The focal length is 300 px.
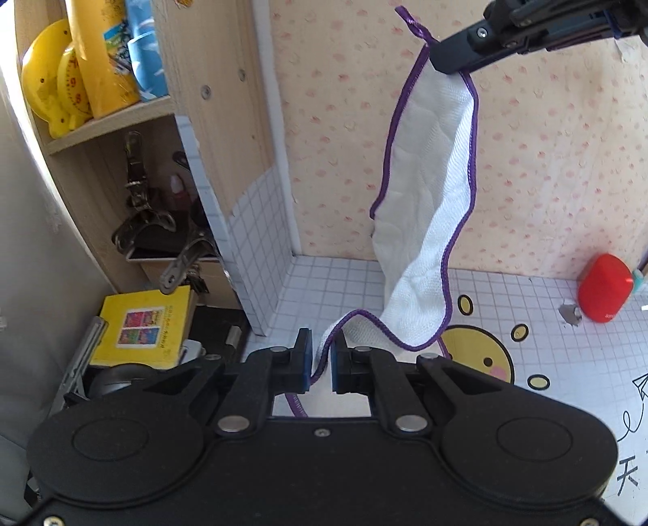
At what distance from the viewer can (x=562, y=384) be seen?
0.241 meters

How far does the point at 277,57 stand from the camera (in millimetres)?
235

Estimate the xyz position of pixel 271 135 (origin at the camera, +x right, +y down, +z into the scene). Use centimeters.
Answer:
(-5.4, -14.0, 30.1)

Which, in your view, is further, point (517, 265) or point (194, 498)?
point (517, 265)

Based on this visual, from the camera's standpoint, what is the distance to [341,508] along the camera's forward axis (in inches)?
1.47

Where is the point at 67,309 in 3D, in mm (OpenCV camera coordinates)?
(-292, 51, 252)

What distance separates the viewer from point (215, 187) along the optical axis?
0.675 feet

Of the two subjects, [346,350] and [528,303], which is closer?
[346,350]

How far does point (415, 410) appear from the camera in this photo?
0.208 ft

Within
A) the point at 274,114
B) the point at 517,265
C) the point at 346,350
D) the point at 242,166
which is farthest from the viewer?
the point at 517,265

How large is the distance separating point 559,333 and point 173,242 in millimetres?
479

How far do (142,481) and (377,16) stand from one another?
30.8 centimetres

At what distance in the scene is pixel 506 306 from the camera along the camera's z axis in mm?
332

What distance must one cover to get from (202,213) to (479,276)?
354 millimetres

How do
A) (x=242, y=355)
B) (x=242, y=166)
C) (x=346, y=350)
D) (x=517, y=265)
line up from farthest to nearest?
(x=517, y=265) → (x=242, y=355) → (x=242, y=166) → (x=346, y=350)

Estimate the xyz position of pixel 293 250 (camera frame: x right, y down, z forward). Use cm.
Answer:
(-3.8, -2.1, 42.2)

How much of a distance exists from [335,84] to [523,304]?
1.138 ft

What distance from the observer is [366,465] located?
4.8 centimetres

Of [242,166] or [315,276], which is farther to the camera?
[315,276]

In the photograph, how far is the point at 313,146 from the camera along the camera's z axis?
30.0 cm

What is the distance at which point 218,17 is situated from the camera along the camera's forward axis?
15.9 cm

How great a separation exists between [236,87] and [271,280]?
209 millimetres

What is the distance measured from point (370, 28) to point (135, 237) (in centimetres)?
33.0
